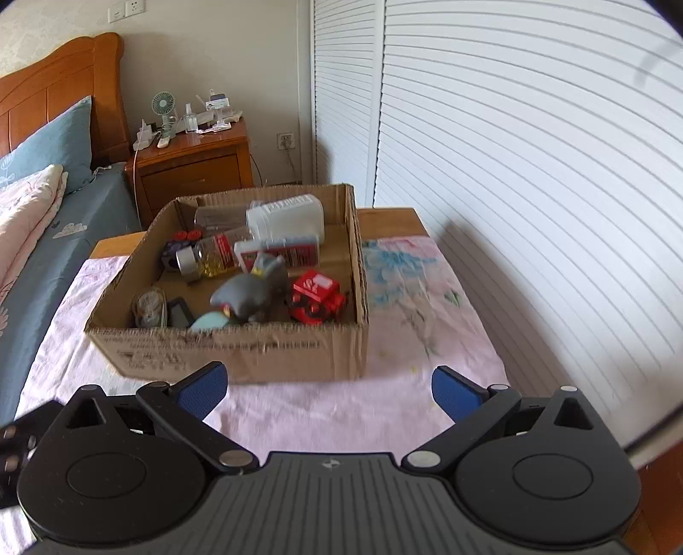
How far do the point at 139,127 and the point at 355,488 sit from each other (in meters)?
1.522

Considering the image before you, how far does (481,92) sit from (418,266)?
0.933 feet

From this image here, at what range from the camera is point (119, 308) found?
0.277 m

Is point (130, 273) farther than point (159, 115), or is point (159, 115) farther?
point (159, 115)

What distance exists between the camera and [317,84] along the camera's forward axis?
3.863 ft

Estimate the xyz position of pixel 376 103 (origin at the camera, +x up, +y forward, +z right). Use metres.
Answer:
(0.463, 0.671, 0.107)

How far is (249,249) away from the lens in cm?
31.9

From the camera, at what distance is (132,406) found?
0.073 m

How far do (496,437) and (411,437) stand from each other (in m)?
0.192

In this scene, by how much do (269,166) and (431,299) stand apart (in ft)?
4.589

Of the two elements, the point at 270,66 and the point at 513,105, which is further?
the point at 270,66

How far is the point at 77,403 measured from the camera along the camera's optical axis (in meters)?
0.062

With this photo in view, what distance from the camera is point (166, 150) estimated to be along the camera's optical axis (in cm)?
96.0

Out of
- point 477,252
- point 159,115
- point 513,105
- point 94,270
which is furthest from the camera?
point 159,115

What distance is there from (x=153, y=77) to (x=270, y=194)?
1212mm

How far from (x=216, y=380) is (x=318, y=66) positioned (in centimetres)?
141.2

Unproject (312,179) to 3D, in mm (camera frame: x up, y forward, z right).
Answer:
(597, 1596, -107)

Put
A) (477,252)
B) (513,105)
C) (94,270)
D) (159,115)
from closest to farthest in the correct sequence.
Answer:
(513,105) < (94,270) < (477,252) < (159,115)

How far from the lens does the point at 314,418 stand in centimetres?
25.5

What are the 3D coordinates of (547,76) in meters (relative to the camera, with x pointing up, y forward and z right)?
(0.257, 0.244, 0.254)

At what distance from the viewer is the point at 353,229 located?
32.4 centimetres

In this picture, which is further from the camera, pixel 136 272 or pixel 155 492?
pixel 136 272

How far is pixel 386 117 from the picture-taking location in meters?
0.659
